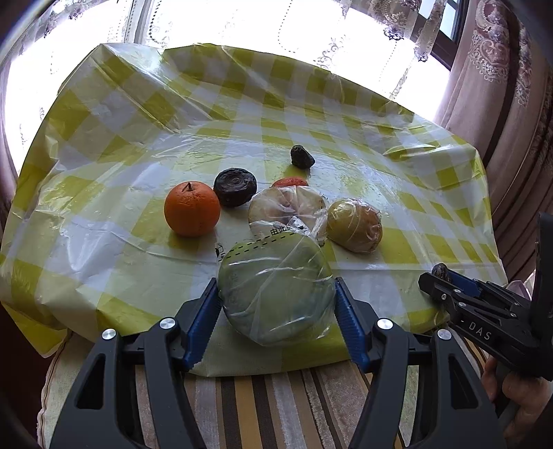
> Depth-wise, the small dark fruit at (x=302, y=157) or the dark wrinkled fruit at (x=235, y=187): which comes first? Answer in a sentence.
Measured from the camera, the closer of the small dark fruit at (x=302, y=157) and the dark wrinkled fruit at (x=235, y=187) is the dark wrinkled fruit.
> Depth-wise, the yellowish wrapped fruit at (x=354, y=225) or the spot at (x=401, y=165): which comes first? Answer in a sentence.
Measured from the camera, the closer of the yellowish wrapped fruit at (x=354, y=225) and the spot at (x=401, y=165) is the yellowish wrapped fruit at (x=354, y=225).
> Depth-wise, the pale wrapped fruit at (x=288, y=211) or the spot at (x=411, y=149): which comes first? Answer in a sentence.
Measured from the camera, the closer of the pale wrapped fruit at (x=288, y=211) and the spot at (x=411, y=149) is the pale wrapped fruit at (x=288, y=211).
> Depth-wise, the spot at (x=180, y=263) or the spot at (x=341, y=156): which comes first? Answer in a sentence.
Measured from the camera, the closer of the spot at (x=180, y=263) and the spot at (x=341, y=156) is the spot at (x=180, y=263).
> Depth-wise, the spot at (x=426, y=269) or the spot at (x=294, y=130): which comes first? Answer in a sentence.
Measured from the camera, the closer of the spot at (x=426, y=269) and the spot at (x=294, y=130) is the spot at (x=426, y=269).
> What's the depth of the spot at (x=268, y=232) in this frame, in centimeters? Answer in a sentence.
The range from the camera to the spot at (x=268, y=232) is 11.3 cm.
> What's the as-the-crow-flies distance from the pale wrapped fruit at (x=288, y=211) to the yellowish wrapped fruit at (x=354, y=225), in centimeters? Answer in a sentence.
From the pale wrapped fruit at (x=288, y=211) to the yellowish wrapped fruit at (x=354, y=225) it is 6.5 cm.
